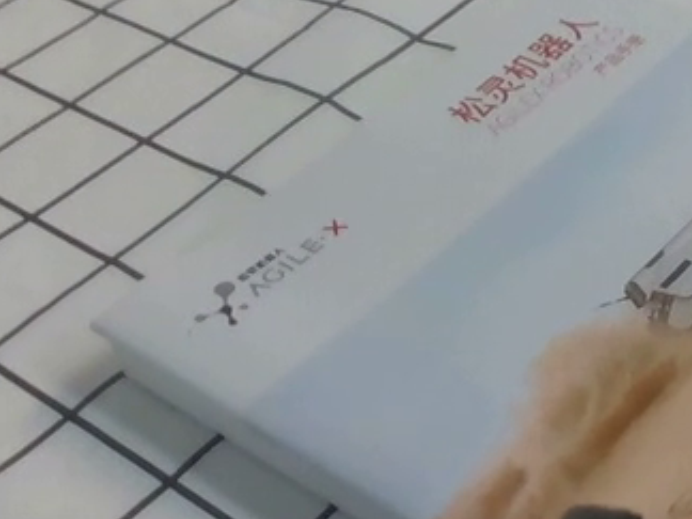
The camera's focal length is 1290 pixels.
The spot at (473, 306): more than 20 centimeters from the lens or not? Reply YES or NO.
YES
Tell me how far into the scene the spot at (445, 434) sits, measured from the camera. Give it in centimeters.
29 centimeters
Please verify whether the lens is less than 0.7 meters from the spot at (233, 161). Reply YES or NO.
YES
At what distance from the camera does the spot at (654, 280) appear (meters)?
0.33 meters
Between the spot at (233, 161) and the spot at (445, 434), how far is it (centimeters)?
15 centimeters
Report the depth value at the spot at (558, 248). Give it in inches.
13 inches
